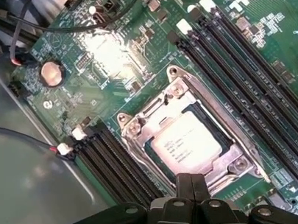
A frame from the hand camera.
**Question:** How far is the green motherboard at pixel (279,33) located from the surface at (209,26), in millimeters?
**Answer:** ~46 mm.

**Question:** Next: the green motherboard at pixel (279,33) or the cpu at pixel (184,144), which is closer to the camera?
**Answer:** The green motherboard.

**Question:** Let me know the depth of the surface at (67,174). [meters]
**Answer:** ~0.247 m.

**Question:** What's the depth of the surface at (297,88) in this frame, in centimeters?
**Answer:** ~18.5 cm.

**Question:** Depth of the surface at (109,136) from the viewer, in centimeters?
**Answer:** ~23.6 cm.

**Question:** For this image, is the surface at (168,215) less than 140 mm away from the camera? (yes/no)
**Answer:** Yes.

